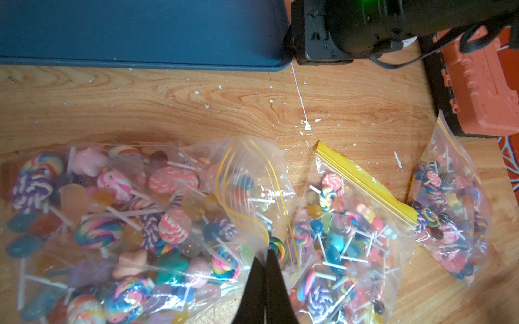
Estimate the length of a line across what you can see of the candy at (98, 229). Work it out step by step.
Real size ~ 2.0 cm
Edge pixels: (98, 218), (98, 247)
Size in pixels = 247 - 218 = 29 px
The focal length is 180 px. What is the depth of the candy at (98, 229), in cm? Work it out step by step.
Depth = focal length * real size / size in pixels = 180 * 2.0 / 29 = 12.4 cm
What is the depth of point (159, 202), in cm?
14.9
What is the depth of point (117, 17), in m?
0.18
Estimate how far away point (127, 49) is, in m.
0.18
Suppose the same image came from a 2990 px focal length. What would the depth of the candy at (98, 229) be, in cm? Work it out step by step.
Depth = focal length * real size / size in pixels = 2990 * 2.0 / 29 = 206.2 cm
